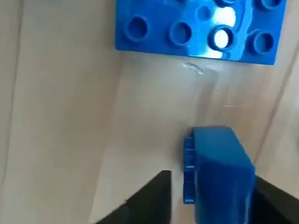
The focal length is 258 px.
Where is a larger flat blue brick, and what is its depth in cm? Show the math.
Position in the image: (194, 24)
Opposite edges: (115, 30), (281, 30)
Apparent span = 281 − 115 = 166 px
True span ≈ 6.5 cm
Depth = focal length × true span ÷ apparent span = 258 × 6.5 ÷ 166 = 10.1 cm
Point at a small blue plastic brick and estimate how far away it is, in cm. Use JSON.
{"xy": [221, 183], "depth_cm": 8.3}
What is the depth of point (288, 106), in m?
0.134
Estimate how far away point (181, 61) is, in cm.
12.1
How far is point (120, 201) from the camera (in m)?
0.140
